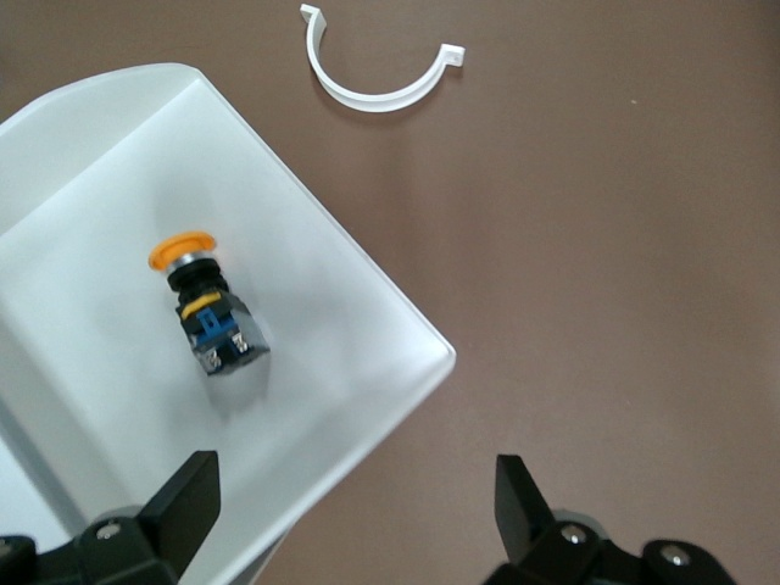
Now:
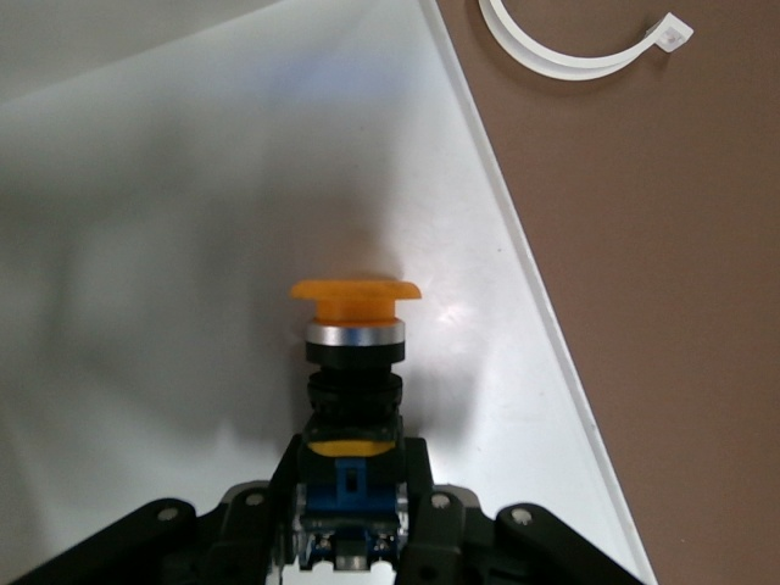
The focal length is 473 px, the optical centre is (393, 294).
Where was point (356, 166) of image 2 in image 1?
[196, 172]
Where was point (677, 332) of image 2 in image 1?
[545, 245]
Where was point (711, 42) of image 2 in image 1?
[486, 49]
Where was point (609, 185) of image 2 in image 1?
[452, 163]
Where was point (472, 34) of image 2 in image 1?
[323, 105]
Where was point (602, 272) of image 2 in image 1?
[471, 222]
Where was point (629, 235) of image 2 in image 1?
[480, 191]
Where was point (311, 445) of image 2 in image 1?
moved
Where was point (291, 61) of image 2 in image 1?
[154, 137]
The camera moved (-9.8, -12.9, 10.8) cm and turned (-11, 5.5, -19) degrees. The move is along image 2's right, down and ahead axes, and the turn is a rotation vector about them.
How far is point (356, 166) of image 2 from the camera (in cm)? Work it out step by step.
In image 1: (196, 172)
Lens distortion: small
Corrected for the turn = (196, 172) rotated by (11, -5.5, 19) degrees = (195, -13)
Shift in y = -13 − 166 = -179 px
Pixels from centre = -13 − 294 = -307 px
Depth = (focal length × move down − pixels from centre × move ahead) / shift = (473 × (-12.9) − (-307) × 10.8) / (-179) = (-6101.7 − (-3315.6)) / (-179) = -2786.1 / (-179) = 15.6 cm
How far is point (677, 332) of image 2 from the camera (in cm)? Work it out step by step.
In image 1: (545, 245)
Lens distortion: small
Corrected for the turn = (545, 245) rotated by (11, -5.5, 19) degrees = (523, 200)
Shift in x = 523 − 677 = -154 px
Pixels from centre = 523 − 393 = 130 px
Depth = (focal length × move right − pixels from centre × move ahead) / shift = (473 × (-9.8) − 130 × 10.8) / (-154) = (-4635.4 − 1404) / (-154) = -6039.4 / (-154) = 39.2 cm
